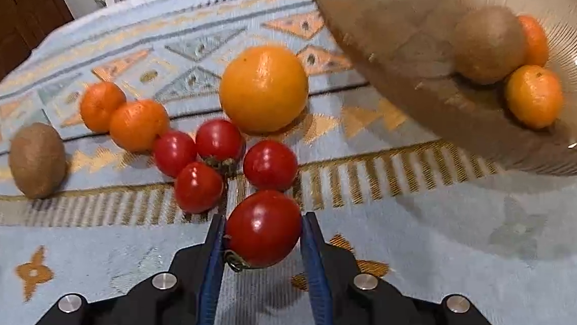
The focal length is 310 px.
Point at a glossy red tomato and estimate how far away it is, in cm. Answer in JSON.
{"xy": [263, 228], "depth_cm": 10.9}
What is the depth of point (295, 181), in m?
0.18
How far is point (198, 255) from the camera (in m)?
0.09
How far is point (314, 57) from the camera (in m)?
0.24
